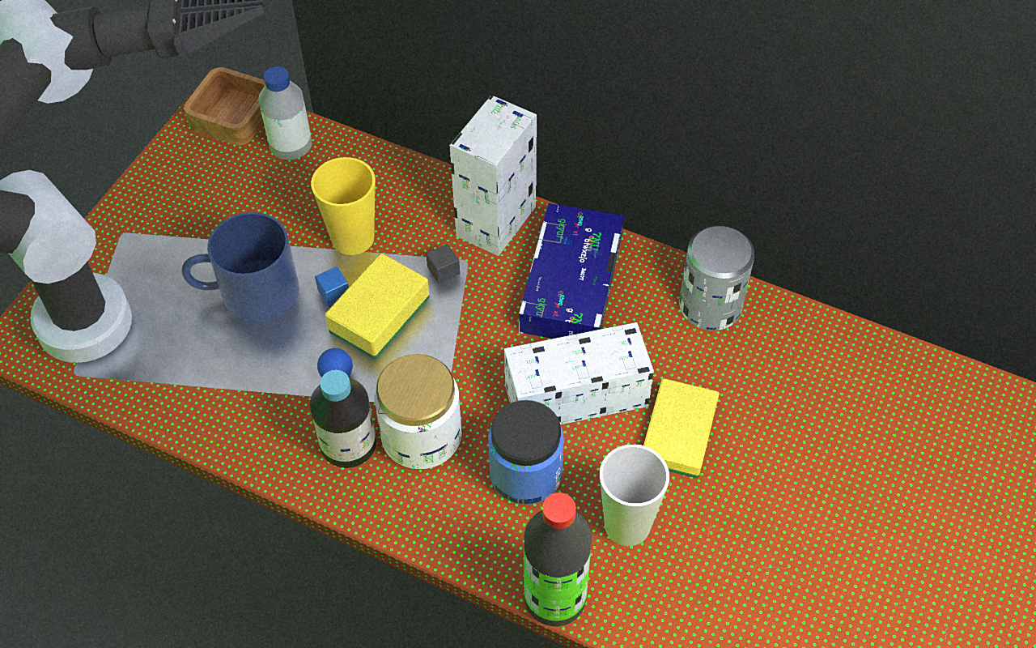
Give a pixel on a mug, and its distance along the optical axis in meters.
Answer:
(246, 254), 1.607 meters

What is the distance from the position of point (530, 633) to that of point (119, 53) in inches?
47.08

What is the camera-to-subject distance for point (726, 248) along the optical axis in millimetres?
1496

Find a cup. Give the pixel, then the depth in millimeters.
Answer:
[343, 189], 1612 millimeters

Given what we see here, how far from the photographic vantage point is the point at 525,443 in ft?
4.494

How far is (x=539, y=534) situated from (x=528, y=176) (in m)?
0.516

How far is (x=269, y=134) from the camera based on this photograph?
169.1 centimetres

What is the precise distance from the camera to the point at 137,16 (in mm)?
1428

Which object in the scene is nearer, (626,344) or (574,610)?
(574,610)

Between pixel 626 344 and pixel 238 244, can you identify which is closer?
pixel 626 344

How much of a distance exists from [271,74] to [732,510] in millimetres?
756

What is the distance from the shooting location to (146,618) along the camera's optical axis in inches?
87.96

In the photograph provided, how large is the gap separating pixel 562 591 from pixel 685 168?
2.482 ft

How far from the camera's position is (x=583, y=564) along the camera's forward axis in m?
1.266

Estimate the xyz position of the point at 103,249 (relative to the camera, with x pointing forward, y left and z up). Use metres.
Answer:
(1.638, 0.505, 0.090)

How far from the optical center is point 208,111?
1763mm

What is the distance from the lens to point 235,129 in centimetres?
170.8

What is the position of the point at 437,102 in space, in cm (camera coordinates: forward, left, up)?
(199.1, 11.9, 32.8)

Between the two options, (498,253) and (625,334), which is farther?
(498,253)
